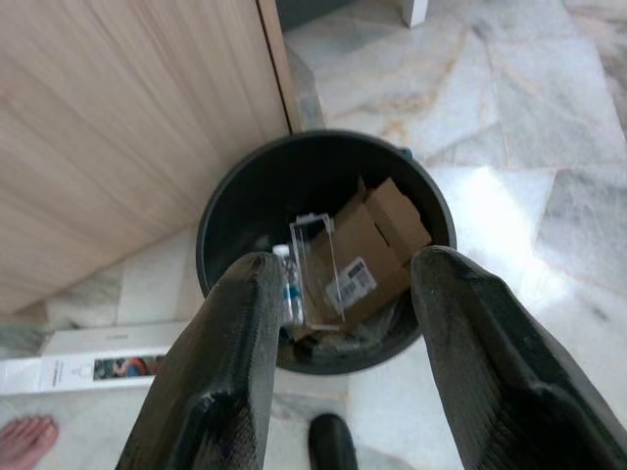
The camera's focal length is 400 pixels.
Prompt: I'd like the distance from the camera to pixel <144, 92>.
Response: ~40.4 cm

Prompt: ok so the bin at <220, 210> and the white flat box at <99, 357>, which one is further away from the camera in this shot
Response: The white flat box

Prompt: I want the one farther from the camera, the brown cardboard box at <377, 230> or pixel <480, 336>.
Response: The brown cardboard box at <377, 230>

